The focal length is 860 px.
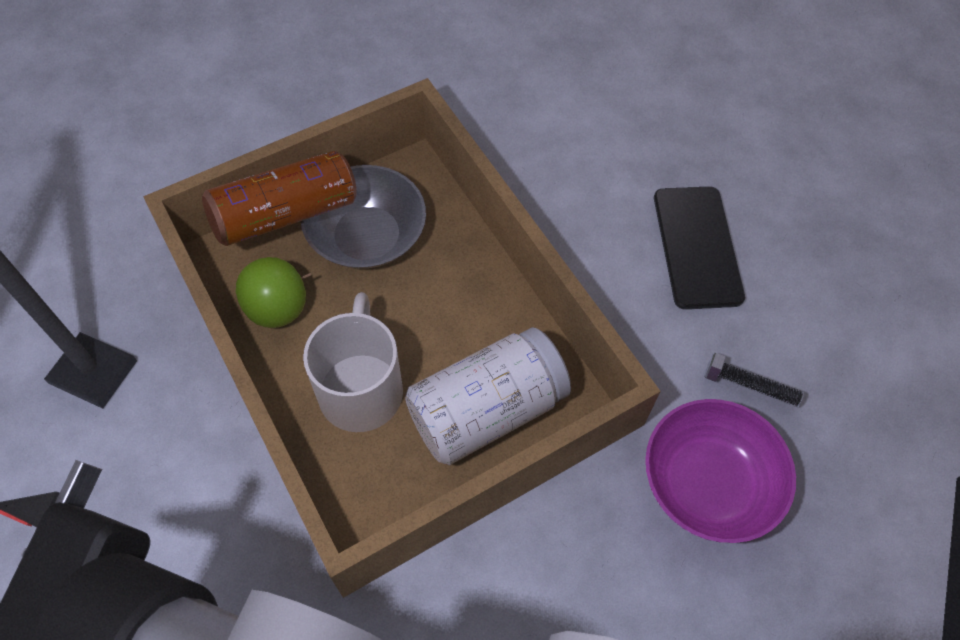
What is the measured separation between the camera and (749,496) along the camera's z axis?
0.74 meters

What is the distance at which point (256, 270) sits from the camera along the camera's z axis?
2.532ft

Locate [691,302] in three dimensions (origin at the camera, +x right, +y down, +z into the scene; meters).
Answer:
(0.203, -0.017, 0.831)

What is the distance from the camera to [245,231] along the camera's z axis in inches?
30.66

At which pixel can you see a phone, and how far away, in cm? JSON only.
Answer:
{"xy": [698, 248], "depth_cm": 86.1}

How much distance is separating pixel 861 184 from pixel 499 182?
397mm

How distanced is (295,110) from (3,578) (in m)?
0.54

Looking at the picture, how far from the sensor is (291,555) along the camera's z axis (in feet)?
2.35

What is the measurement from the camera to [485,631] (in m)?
0.69

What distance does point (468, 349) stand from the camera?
2.654 ft

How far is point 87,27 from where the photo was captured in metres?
1.01

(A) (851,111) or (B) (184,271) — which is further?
(A) (851,111)

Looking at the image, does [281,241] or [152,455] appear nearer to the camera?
[152,455]

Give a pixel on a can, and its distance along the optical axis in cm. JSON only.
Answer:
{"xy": [279, 197], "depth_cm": 78.2}

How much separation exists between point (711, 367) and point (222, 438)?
0.44 metres

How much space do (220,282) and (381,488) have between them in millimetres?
265

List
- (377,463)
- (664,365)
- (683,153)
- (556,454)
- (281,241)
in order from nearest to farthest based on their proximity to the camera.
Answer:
(556,454) < (377,463) < (664,365) < (281,241) < (683,153)

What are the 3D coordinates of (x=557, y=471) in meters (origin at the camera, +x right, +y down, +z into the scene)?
(0.067, 0.130, 0.744)

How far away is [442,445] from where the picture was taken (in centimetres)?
70.1
